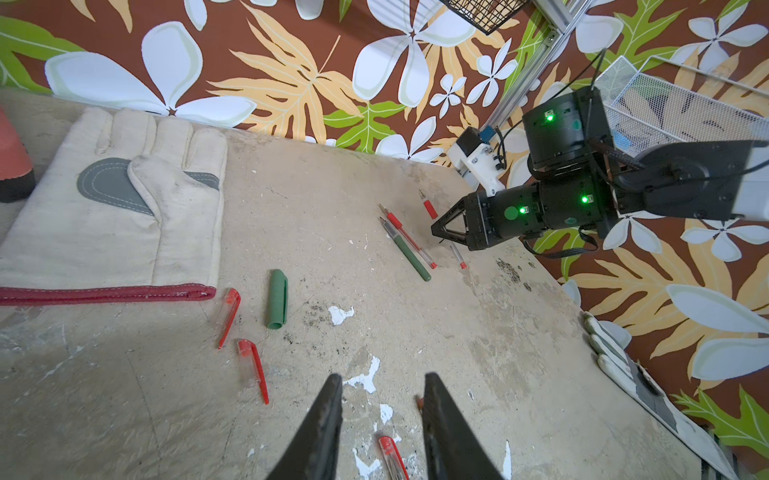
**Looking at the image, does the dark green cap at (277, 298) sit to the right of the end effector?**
No

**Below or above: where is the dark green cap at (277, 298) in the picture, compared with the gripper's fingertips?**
Above

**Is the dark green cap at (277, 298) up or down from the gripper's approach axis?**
Down

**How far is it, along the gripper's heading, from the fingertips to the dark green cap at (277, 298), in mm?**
143 millimeters

